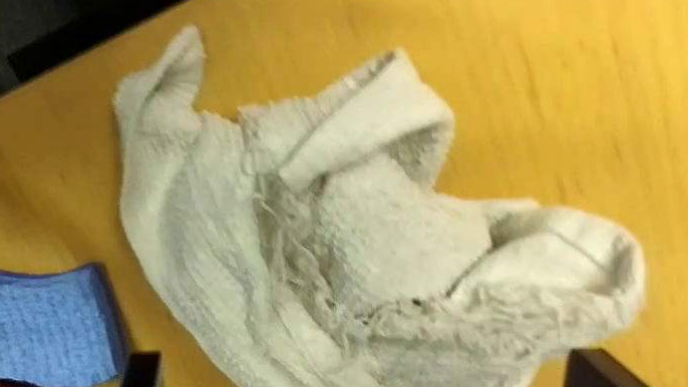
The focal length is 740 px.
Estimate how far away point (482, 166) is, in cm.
32.5
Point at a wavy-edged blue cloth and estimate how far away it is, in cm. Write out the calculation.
Location: (23, 327)
Opposite edges: (15, 274), (19, 380)
Apparent size = sqrt((19 - 15)**2 + (380 - 274)**2) = 106 px
Physical size ~ 5.9 cm
Distance = focal length * physical size / apparent size = 740 * 5.9 / 106 = 41.2 cm
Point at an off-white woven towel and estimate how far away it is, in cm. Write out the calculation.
Location: (380, 297)
Opposite edges: (137, 73), (527, 384)
Apparent size = sqrt((527 - 137)**2 + (384 - 73)**2) = 499 px
Physical size ~ 20.6 cm
Distance = focal length * physical size / apparent size = 740 * 20.6 / 499 = 30.5 cm
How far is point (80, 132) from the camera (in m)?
0.36
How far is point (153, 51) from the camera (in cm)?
33.0
